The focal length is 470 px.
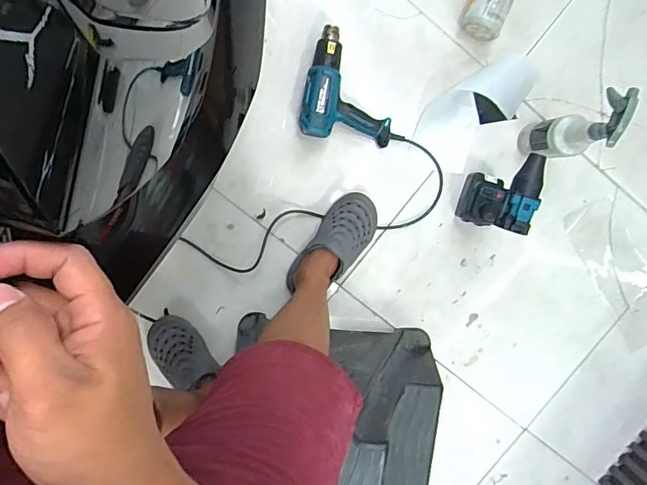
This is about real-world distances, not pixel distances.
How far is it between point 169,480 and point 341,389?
404mm

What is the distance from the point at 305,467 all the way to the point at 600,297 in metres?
1.02

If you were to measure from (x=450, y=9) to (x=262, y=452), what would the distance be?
3.243ft

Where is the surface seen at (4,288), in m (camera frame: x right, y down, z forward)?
(-0.143, 0.021, 0.212)

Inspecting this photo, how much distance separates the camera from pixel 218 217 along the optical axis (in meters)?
1.06

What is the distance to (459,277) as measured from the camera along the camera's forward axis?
3.650ft

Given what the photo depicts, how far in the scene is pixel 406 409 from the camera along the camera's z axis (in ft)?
3.03

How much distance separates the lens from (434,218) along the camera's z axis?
109.2 centimetres

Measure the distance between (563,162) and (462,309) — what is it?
45.3 cm

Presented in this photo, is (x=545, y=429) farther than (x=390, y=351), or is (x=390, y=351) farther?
(x=545, y=429)

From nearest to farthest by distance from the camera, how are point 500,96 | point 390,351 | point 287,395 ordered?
point 287,395 → point 390,351 → point 500,96

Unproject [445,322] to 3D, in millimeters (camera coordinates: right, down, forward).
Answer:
(292, 192, 1116)

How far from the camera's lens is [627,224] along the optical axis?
3.920 ft

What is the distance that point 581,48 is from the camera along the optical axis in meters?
1.11

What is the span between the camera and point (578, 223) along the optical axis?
1136 mm

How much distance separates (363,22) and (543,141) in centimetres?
48.1

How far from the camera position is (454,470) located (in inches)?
45.43

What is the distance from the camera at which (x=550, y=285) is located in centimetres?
116.5

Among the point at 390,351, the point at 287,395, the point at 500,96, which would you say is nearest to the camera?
the point at 287,395

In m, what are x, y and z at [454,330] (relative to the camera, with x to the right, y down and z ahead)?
(0.317, 0.212, 1.123)

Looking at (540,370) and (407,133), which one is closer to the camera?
(407,133)

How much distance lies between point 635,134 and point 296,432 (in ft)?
3.70

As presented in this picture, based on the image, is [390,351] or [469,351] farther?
[469,351]
